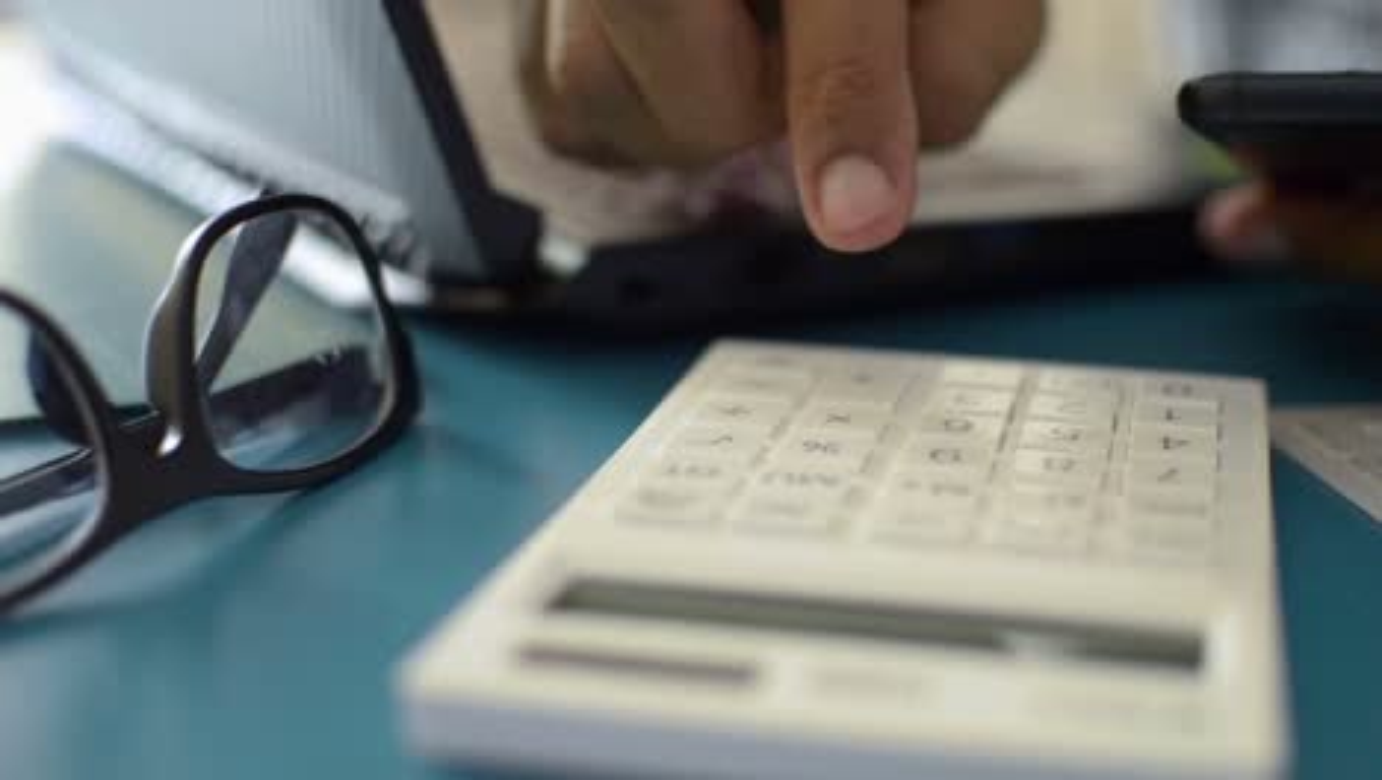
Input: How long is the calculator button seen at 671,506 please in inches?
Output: 0.5 in
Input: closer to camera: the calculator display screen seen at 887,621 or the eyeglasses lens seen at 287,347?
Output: The calculator display screen
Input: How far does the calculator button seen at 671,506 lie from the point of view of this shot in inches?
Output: 12.1 in
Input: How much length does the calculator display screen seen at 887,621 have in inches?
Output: 3.1 in
